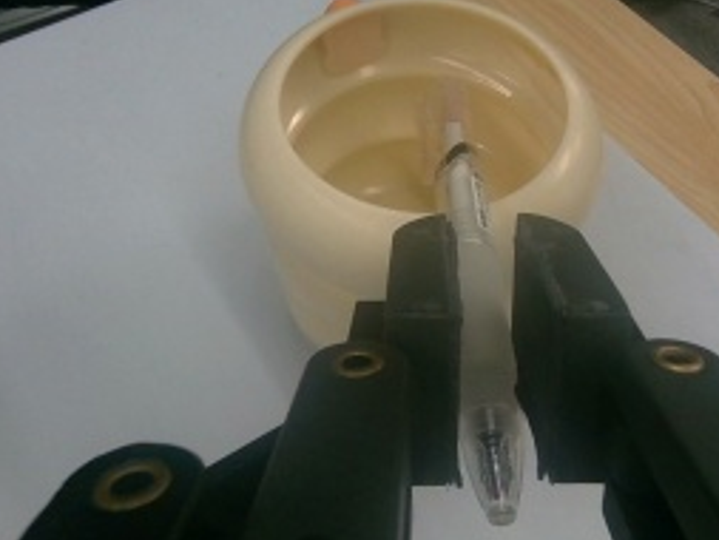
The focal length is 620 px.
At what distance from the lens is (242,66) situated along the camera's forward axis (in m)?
0.320

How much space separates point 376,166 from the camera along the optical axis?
0.228 m

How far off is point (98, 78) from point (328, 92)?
17.2 centimetres

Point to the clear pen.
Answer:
[478,316]

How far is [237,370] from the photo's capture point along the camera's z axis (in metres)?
0.239

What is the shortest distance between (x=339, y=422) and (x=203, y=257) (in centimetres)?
21.1

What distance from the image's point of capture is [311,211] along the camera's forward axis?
0.509 ft

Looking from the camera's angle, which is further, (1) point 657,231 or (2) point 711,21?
(2) point 711,21

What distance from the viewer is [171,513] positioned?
58mm

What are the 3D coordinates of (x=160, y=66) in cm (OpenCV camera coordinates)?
(-9.8, -10.2, 32.3)

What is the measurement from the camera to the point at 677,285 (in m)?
0.243

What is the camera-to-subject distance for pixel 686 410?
0.060 metres

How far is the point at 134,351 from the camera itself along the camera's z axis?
0.246m

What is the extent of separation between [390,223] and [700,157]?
0.765ft

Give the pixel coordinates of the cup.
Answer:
(404, 146)

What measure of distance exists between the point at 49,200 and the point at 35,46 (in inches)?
3.99

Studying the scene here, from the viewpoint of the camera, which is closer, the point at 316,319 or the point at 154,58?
the point at 316,319

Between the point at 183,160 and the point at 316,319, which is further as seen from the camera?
the point at 183,160

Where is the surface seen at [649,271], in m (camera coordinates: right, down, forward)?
(0.122, 0.001, 0.247)
